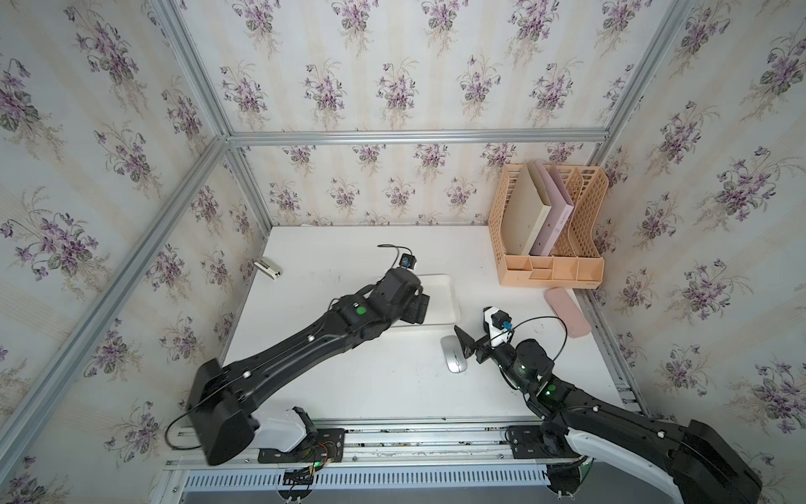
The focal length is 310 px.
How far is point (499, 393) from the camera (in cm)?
83.1
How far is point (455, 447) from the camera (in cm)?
75.0
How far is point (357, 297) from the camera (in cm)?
56.4
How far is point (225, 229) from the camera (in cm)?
99.3
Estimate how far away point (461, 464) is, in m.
0.722
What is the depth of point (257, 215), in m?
1.183
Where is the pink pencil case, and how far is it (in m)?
(562, 303), 0.987 m
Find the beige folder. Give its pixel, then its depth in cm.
(525, 210), 101.8 cm
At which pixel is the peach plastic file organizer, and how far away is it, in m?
(575, 260), 1.015 m
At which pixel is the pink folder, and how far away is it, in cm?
(560, 211), 88.2 cm
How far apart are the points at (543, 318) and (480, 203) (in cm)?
66.1
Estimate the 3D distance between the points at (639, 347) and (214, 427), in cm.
104.9
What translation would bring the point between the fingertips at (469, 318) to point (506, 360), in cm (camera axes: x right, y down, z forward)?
6.1, 7.1, -10.4
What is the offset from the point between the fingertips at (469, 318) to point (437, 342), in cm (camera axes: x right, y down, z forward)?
-7.0, 9.8, 12.9
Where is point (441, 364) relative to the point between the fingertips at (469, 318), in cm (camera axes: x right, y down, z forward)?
-6.2, 14.9, 8.4
